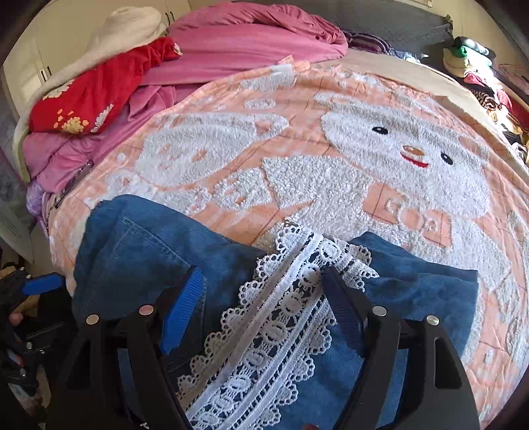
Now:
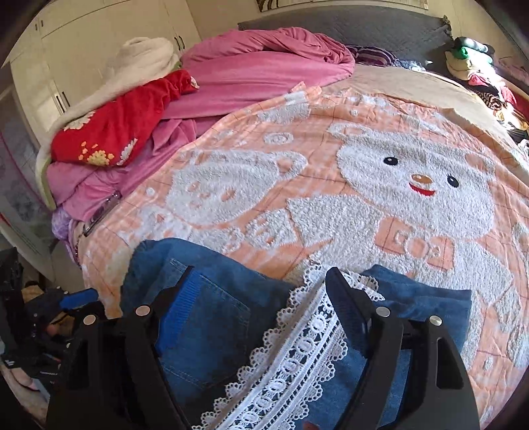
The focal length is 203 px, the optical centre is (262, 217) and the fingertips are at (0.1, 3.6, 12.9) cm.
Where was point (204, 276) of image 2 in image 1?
[157, 237]
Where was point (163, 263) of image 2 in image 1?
[115, 222]
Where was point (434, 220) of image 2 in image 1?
[429, 192]
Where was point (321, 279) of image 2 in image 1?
[299, 246]
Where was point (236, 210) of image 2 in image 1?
[206, 170]
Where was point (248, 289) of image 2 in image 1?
[207, 254]
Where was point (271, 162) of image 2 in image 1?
[249, 123]
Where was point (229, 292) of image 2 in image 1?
[184, 257]
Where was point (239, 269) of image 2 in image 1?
[200, 230]
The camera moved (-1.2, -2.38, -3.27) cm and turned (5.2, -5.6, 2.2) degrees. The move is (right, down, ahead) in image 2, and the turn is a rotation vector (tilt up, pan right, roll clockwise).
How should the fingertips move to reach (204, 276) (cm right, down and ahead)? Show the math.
Same point in image 1: (157, 237)
Lens distortion: too large to triangulate
Depth by eye ≈ 18.0 cm
Right of the camera ≈ -5.5 cm
Down from the camera ≈ 5.6 cm
Offset = (right, down, depth) - fingertips = (-5.5, 5.6, 18.0) - (0.1, 3.6, 12.9) = (-5.6, 2.0, 5.1) cm
Would closing now pinch that exact spot? no
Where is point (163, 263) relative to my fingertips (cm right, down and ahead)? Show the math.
Same point in image 1: (115, 222)
Lens distortion: too large to triangulate
Depth by eye ≈ 18.6 cm
Right of the camera ≈ -10.1 cm
Down from the camera ≈ 4.6 cm
Offset = (right, down, depth) - fingertips = (-10.1, 4.6, 18.6) - (0.1, 3.6, 12.9) = (-10.2, 1.0, 5.7) cm
Would closing now pinch that exact spot? no
